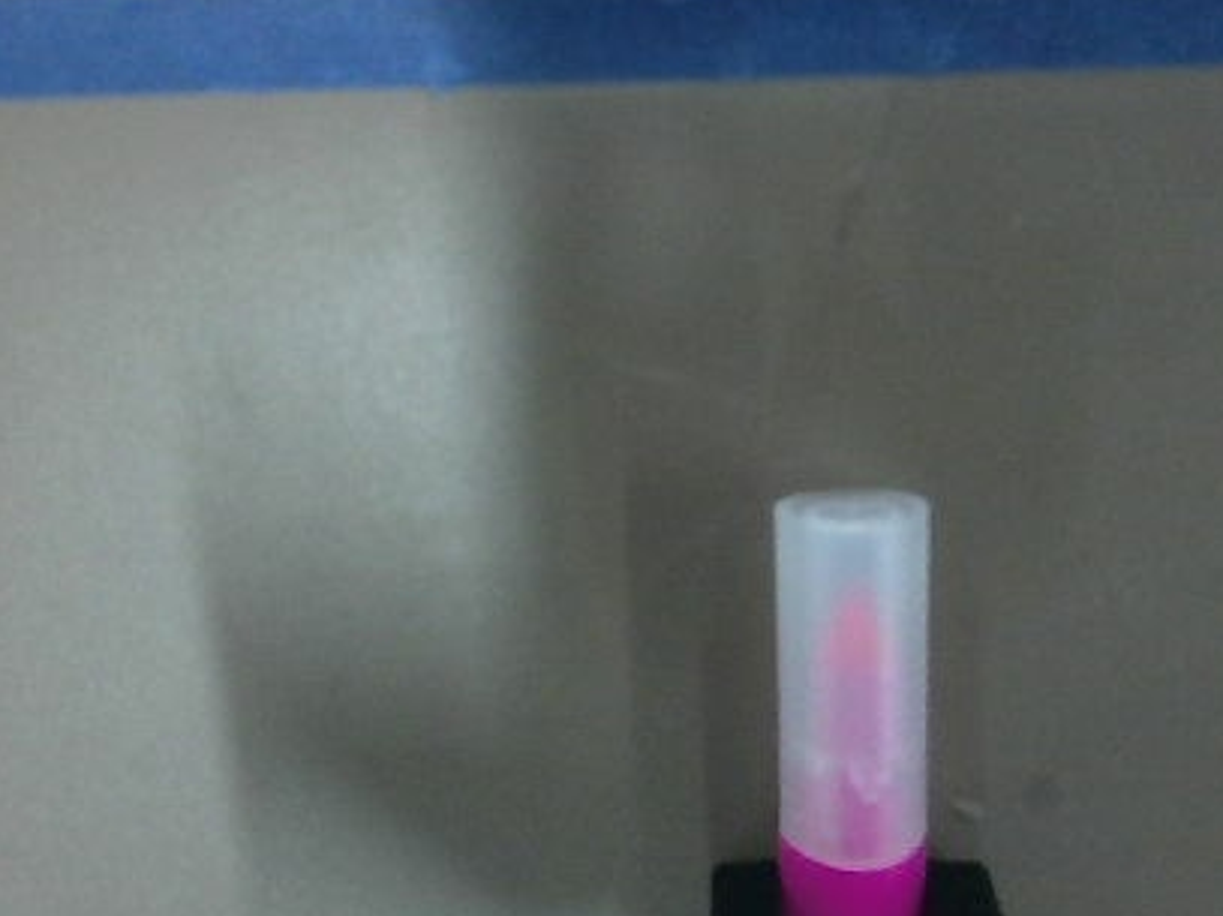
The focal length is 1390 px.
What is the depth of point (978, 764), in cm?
15.5
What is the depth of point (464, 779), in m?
0.152
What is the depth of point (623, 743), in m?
0.152
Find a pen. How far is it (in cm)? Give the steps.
Location: (848, 551)
Edge pixels: (782, 830), (924, 830)
Size in pixels = 924 - 782 = 142 px
Actual size ≈ 1.5 cm
Distance = focal length × actual size / size in pixels = 1390 × 1.5 / 142 = 14.7 cm
